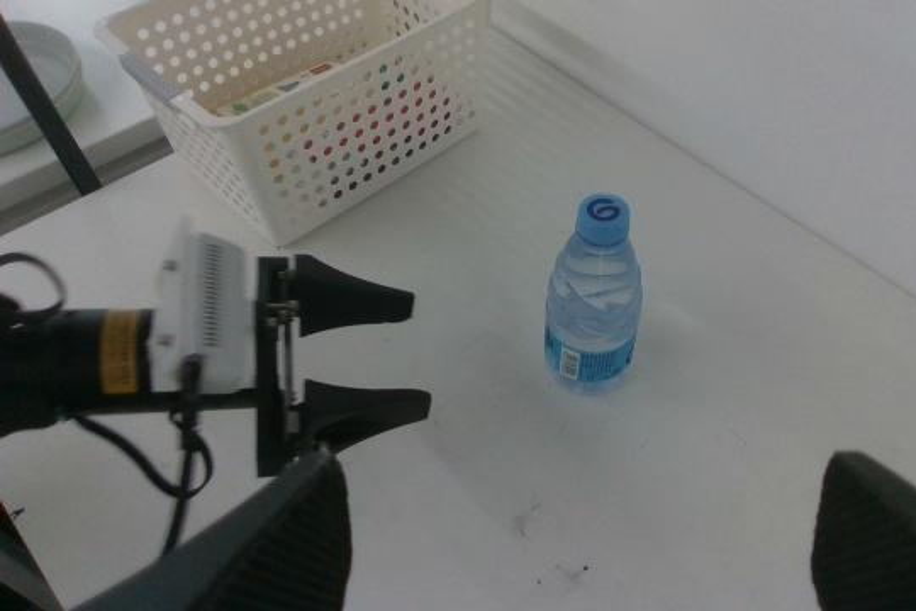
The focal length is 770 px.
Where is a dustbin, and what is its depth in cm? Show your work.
Pixel: (341, 119)
Endpoints: (160, 123), (475, 123)
Size in pixels = 475 - 160 = 315 px
Real size ≈ 26.6 cm
Distance from the camera = focal length × real size / size in pixels = 770 × 26.6 / 315 = 65.0 cm
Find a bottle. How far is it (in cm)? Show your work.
Pixel: (594, 314)
Endpoints: (549, 287), (642, 294)
Size in pixels = √((642 - 549)² + (294 - 287)²) = 93 px
Real size ≈ 6.1 cm
Distance from the camera = focal length × real size / size in pixels = 770 × 6.1 / 93 = 50.5 cm
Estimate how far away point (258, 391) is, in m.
0.39
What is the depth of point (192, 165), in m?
0.66
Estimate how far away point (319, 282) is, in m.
0.45
